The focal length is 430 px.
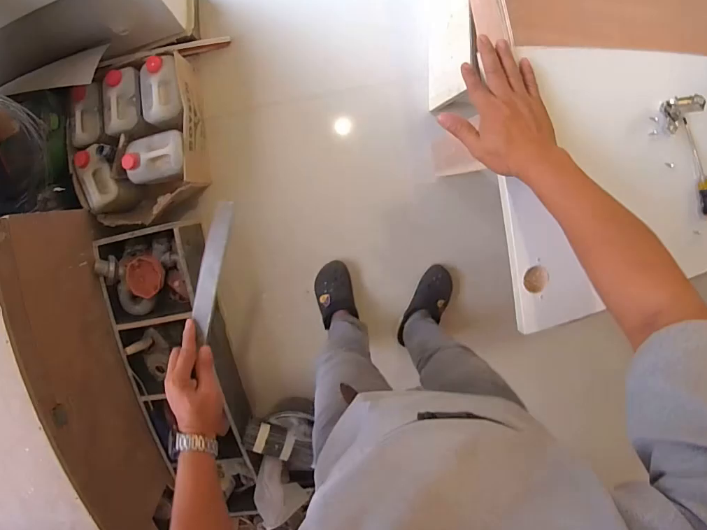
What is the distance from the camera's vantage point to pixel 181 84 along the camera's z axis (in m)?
0.986

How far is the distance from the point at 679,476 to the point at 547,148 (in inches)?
13.67

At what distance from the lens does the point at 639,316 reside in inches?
11.72

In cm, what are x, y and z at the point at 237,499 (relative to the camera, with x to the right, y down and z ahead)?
(-42.1, 76.9, 125.1)

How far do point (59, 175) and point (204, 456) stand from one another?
0.890 m

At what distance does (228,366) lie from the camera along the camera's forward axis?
116.6 centimetres

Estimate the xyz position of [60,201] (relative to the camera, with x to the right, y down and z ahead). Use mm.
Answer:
(-829, -157, 985)

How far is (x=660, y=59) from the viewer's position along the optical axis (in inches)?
18.04

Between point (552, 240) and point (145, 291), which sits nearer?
point (552, 240)

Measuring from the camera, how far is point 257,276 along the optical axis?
1.297 m

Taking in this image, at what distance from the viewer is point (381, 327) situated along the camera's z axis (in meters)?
1.317

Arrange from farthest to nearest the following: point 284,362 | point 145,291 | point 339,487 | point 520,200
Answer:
1. point 284,362
2. point 145,291
3. point 520,200
4. point 339,487

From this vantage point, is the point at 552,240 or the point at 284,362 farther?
the point at 284,362

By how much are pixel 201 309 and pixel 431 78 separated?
0.971 metres

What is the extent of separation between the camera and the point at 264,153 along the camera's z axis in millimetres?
1243

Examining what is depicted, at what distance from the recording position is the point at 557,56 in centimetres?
45.1

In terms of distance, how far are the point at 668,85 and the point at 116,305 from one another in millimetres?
1331

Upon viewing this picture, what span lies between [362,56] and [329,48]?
0.106 m

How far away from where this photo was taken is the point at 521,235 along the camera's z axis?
48.9 centimetres

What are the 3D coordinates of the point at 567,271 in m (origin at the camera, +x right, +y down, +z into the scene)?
(0.263, 0.010, 0.488)

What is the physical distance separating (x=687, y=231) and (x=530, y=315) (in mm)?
298

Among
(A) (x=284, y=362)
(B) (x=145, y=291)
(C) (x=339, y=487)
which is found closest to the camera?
(C) (x=339, y=487)
